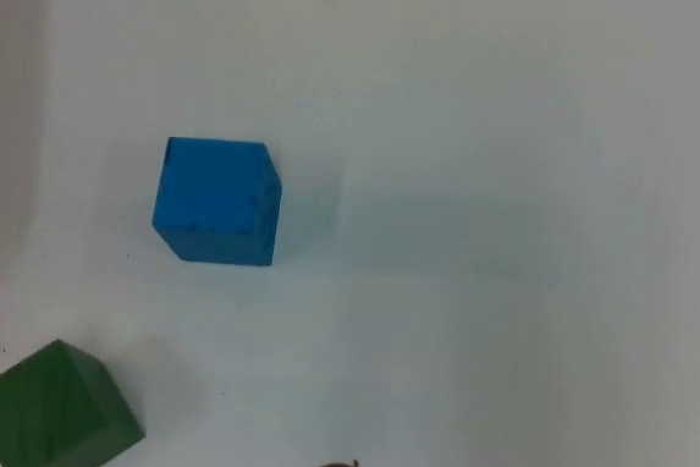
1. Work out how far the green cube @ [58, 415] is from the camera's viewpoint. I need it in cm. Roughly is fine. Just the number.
34
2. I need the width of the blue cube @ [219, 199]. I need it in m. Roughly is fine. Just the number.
0.07
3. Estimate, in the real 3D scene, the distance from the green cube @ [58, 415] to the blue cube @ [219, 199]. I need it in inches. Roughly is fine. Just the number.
5
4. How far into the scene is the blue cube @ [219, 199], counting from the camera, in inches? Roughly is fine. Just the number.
15
